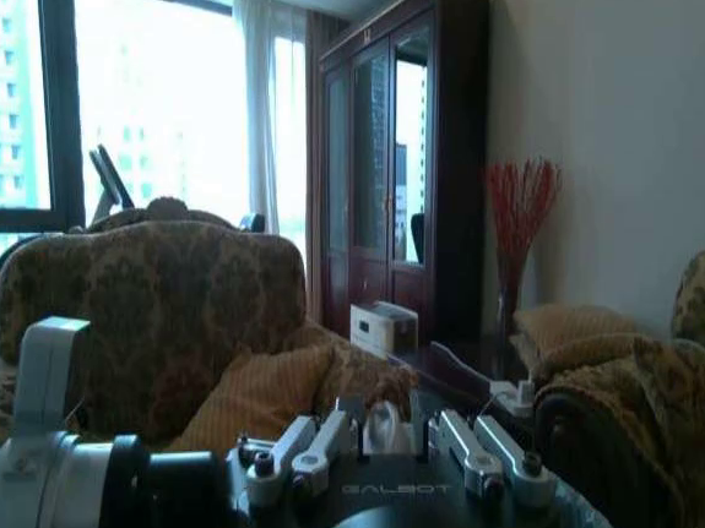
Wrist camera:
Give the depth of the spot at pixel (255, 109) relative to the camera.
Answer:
349.0 cm
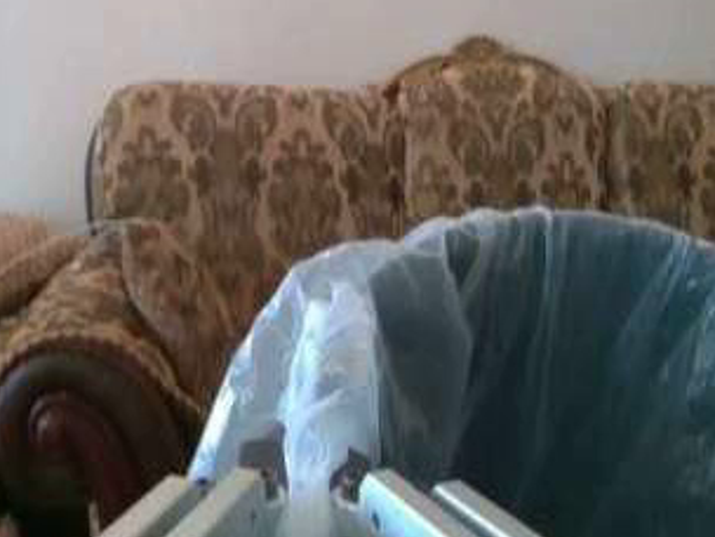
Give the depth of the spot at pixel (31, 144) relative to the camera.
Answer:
195.5 cm
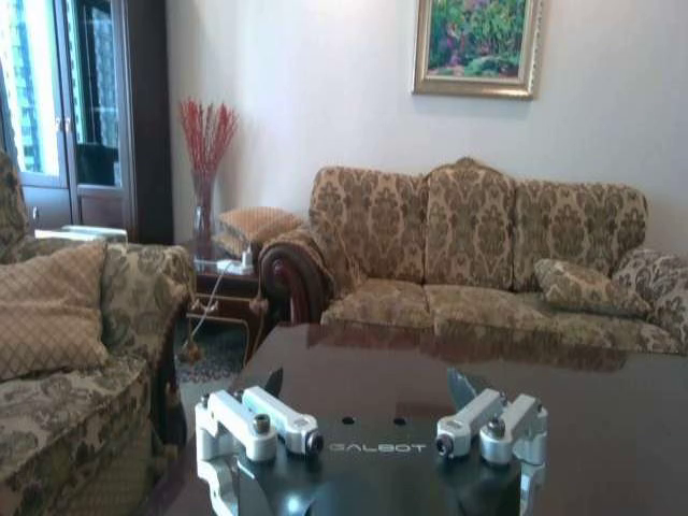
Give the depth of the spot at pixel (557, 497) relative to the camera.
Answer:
59.7 cm
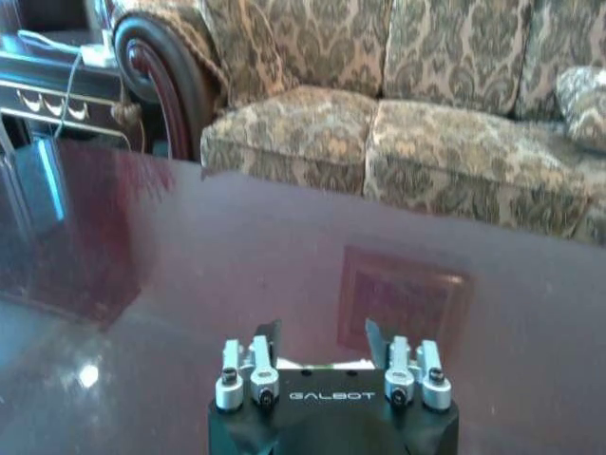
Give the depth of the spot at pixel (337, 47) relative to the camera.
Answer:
135.3 cm
